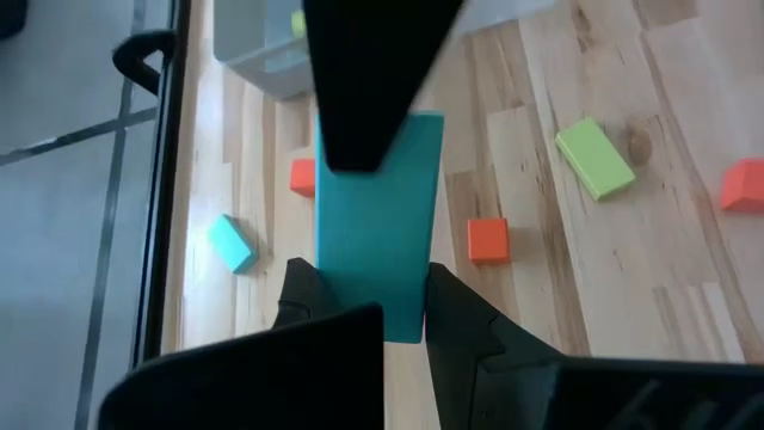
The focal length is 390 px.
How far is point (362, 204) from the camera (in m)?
0.091
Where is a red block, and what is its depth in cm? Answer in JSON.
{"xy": [744, 177], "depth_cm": 24.8}
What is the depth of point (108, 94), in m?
2.084
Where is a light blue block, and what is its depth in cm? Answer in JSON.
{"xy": [375, 208], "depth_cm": 9.1}
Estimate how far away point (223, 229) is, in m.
0.398
